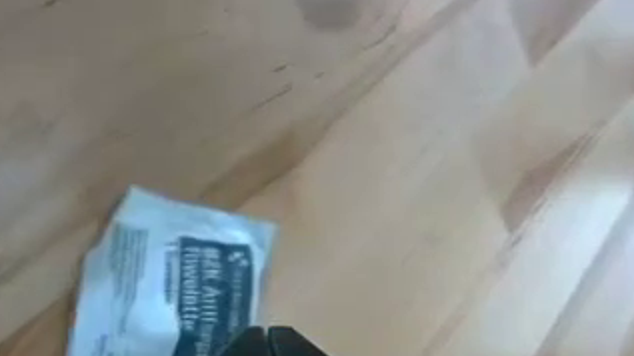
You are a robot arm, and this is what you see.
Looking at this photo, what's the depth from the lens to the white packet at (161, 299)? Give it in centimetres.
roughly 14.6 cm
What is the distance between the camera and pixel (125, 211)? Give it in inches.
roughly 5.7 in
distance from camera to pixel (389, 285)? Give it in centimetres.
roughly 20.9 cm
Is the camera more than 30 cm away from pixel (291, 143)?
no
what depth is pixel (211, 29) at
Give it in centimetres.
roughly 17.3 cm
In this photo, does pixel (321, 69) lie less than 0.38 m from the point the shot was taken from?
yes
